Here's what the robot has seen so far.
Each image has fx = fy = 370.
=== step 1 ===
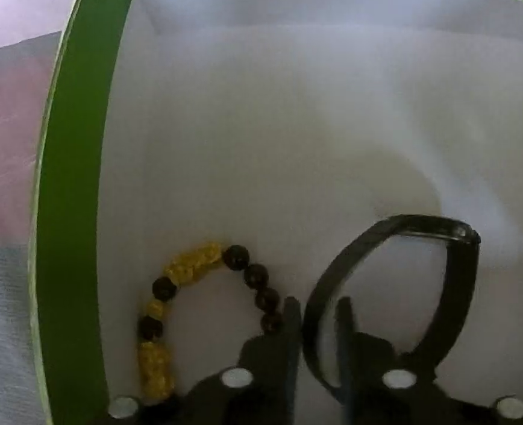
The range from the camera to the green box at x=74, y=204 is 0.10 meters.
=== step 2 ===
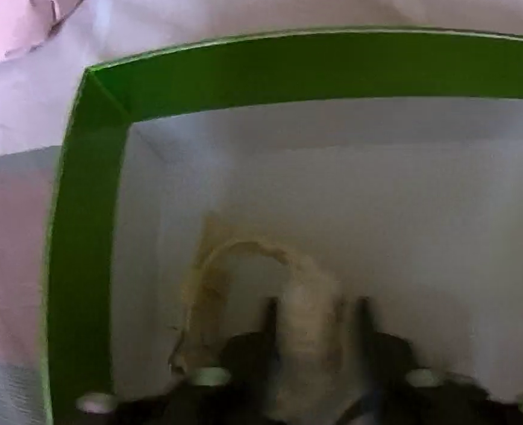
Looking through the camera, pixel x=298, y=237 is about 0.15 meters away.
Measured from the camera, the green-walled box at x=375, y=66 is 0.11 meters away.
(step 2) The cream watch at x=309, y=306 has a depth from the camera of 0.10 meters.
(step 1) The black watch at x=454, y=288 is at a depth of 0.13 meters.
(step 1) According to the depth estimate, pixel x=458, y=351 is 0.13 meters from the camera.
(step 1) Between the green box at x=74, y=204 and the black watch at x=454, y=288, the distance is 0.14 meters.
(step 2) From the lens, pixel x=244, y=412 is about 0.07 meters away.
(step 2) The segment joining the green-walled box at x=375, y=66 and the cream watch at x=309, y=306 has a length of 0.08 meters.
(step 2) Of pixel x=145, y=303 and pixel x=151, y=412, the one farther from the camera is pixel x=145, y=303.
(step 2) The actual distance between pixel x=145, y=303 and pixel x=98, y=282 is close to 0.03 meters.
